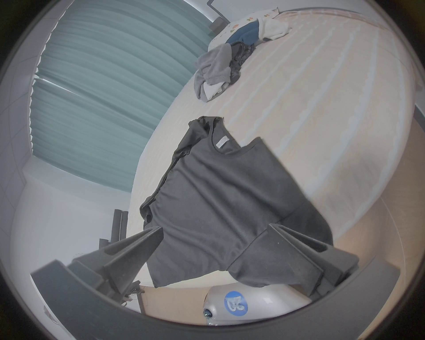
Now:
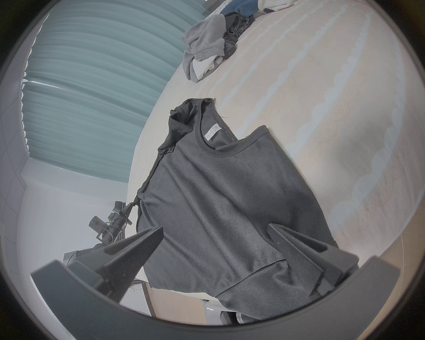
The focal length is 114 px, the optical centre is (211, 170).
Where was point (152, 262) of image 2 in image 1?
[159, 259]
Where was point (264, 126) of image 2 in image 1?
[259, 137]
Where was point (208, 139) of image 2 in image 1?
[218, 147]
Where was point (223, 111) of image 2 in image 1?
[230, 127]
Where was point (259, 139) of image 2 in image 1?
[256, 145]
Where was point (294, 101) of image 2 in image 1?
[279, 120]
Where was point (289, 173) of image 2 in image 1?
[275, 164]
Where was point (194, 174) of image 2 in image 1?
[207, 173]
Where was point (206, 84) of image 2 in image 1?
[215, 104]
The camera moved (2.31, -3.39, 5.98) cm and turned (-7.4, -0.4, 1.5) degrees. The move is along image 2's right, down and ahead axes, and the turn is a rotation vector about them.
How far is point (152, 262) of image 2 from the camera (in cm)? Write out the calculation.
In image 1: (159, 259)
Lens distortion: too large to triangulate
Depth ≈ 27.2 cm
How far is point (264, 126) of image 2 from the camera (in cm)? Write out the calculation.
In image 1: (259, 137)
Lens distortion: too large to triangulate
Depth ≈ 12.2 cm
